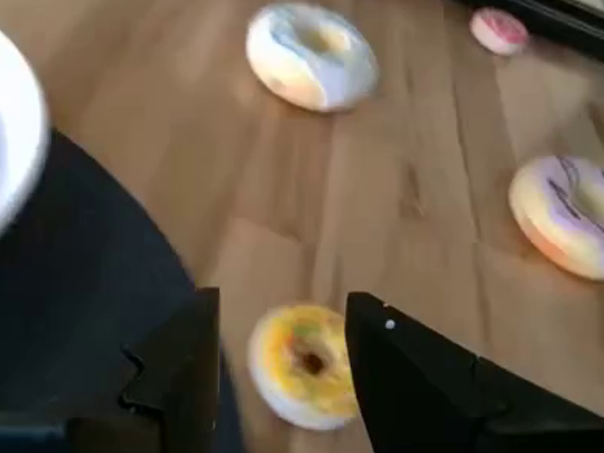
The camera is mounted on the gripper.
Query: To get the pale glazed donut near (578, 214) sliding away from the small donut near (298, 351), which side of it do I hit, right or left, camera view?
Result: Left.
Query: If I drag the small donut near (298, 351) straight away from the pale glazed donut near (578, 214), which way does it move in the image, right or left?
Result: Left.
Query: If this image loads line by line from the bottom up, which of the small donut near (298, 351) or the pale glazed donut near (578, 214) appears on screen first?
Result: The small donut.
